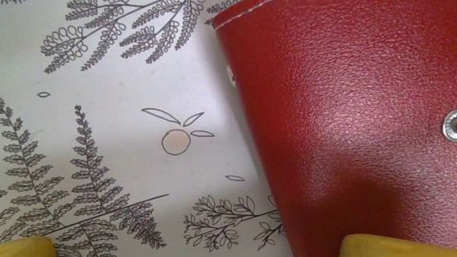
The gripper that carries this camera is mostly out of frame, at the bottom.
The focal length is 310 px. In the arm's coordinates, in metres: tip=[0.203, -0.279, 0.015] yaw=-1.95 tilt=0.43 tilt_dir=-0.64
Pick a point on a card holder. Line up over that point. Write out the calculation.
Card holder: pixel (344, 98)
Spot straight below the gripper: (206, 240)
Error right in the picture: about 0.034 m
Error up in the picture: about 0.042 m
Picture right, in the arm's axes = (cos(yaw), sin(yaw)) = (cos(-1.95), sin(-1.95)) = (-0.370, -0.929)
Picture up, in the arm's axes = (-sin(yaw), cos(yaw)) = (0.929, -0.370)
Move = error right * picture right + error up * picture up = 0.034 * (-0.370, -0.929) + 0.042 * (0.929, -0.370) = (0.026, -0.047) m
Goal = tip + move = (0.203, -0.279) + (0.026, -0.047) = (0.229, -0.326) m
Distance to move = sqrt(0.026^2 + (-0.047)^2) = 0.054 m
Lined up before the move (within 0.02 m)? 0.054 >= 0.02, so no
